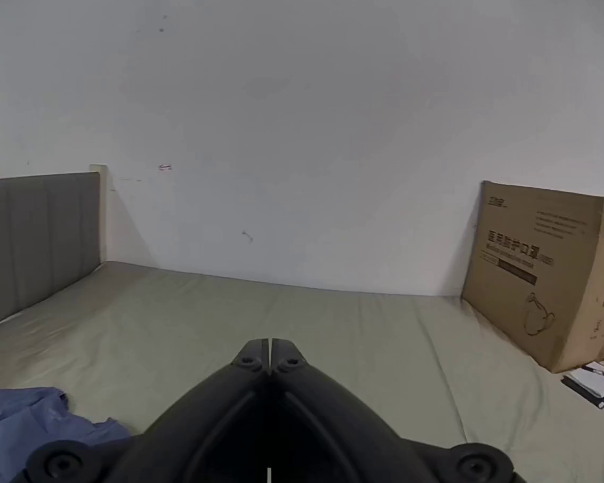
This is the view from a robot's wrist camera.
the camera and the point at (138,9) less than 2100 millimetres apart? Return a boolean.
true

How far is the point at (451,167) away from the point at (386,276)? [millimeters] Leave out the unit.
509

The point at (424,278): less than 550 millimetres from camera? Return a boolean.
false

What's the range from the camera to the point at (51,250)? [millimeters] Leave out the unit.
707

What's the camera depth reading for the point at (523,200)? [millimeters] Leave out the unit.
880

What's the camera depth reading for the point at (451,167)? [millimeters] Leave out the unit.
1098

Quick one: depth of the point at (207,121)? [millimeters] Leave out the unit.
1005

